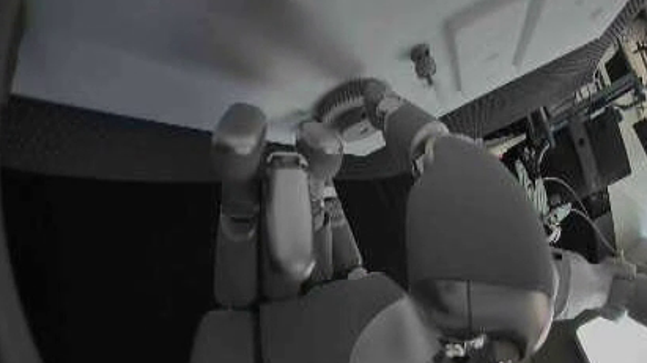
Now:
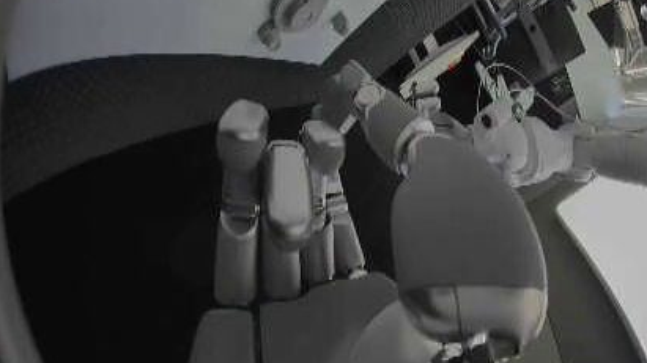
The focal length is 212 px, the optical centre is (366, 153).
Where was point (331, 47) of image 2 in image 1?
[379, 145]
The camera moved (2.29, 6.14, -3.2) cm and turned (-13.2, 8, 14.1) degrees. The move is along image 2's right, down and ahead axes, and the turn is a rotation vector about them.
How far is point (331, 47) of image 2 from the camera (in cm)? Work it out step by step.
In image 1: (379, 145)
Lens distortion: too large to triangulate
Depth ≈ 32.7 cm
